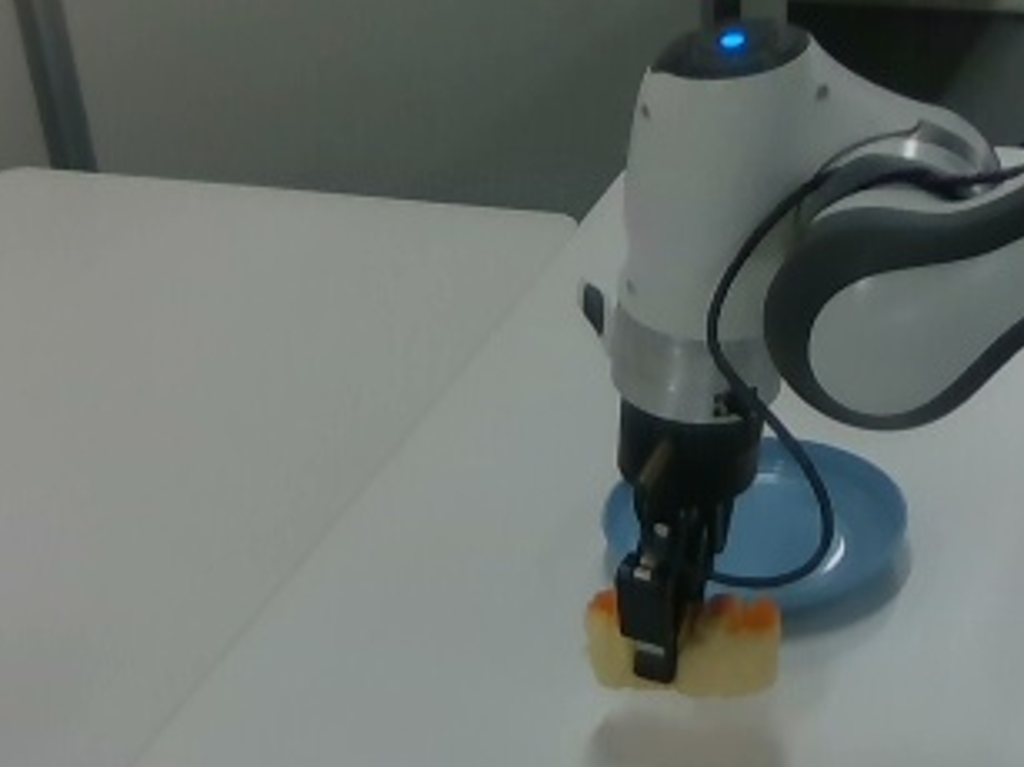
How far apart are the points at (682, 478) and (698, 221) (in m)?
0.146
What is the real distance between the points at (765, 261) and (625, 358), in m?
0.088
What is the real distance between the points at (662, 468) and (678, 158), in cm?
17.0
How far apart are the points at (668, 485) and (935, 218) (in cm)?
22.9
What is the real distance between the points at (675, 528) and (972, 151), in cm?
23.9
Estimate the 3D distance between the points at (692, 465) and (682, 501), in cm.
2.3
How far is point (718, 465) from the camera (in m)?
1.024
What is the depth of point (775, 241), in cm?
94.4
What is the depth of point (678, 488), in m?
1.032
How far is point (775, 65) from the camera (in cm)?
89.6
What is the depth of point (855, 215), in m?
0.864
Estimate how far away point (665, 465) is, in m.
1.024
